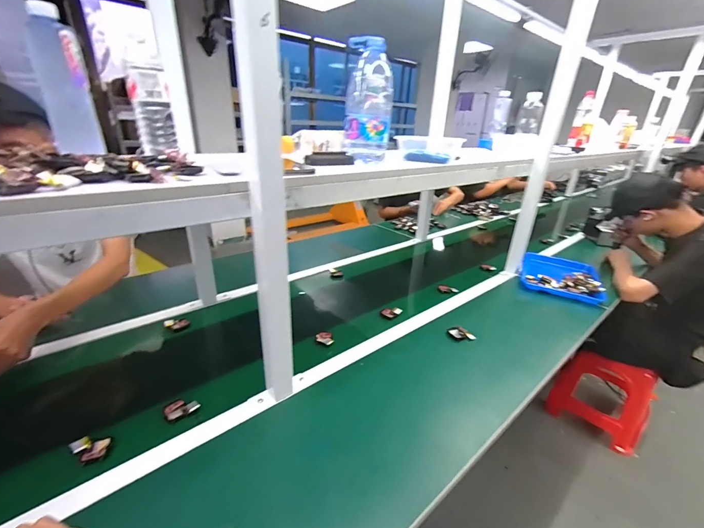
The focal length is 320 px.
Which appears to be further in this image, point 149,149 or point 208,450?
point 149,149

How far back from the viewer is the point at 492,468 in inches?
35.59

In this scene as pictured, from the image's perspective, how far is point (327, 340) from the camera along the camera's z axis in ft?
2.529

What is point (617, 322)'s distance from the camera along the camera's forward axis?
4.052ft

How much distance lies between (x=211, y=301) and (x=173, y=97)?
525mm

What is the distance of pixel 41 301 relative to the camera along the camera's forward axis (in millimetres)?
702

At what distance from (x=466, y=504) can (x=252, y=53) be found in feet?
3.590

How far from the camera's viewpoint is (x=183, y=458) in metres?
0.500

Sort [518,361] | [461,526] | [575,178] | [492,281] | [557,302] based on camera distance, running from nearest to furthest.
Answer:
1. [518,361]
2. [461,526]
3. [557,302]
4. [492,281]
5. [575,178]

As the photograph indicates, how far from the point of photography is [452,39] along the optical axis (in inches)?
44.26

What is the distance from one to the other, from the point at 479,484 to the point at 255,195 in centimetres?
94.8

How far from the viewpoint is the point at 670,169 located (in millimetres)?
1656

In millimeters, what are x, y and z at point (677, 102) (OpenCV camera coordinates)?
(1857, -923, 1812)

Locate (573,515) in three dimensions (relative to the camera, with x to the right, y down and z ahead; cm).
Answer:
(73.1, 83.2, 104.7)

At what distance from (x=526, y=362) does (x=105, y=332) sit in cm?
102.0

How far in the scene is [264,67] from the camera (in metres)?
0.389

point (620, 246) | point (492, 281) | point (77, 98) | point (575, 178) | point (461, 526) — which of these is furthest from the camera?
point (575, 178)

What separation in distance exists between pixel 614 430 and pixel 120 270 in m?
1.777

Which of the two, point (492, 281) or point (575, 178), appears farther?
point (575, 178)

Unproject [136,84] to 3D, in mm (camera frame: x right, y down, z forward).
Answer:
(-368, -306, 541)

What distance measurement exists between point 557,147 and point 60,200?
1.549 m

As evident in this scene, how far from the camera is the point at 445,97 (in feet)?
3.974

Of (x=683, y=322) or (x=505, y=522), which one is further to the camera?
(x=683, y=322)
